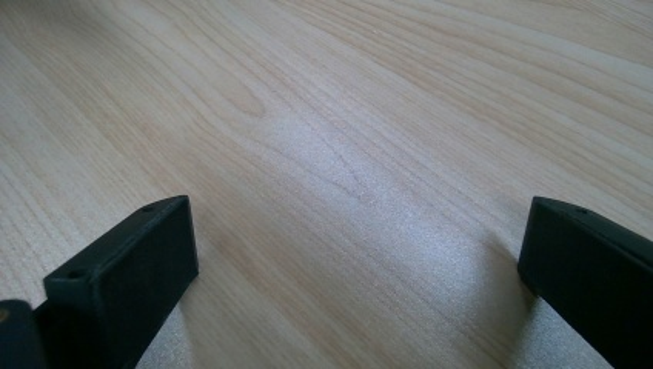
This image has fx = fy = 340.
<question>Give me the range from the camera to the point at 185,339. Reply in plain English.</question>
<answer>3.5 in or so.</answer>
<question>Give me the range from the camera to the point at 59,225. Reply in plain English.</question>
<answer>4.0 in or so.</answer>
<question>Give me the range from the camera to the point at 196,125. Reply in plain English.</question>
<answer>4.7 in or so.</answer>
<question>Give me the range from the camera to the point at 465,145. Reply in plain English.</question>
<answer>4.5 in or so.</answer>
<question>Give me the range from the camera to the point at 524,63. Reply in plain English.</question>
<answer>5.2 in or so.</answer>
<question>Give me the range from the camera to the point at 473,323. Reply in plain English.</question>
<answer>3.5 in or so.</answer>
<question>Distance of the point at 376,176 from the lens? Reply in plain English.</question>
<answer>Close to 4.3 in.</answer>
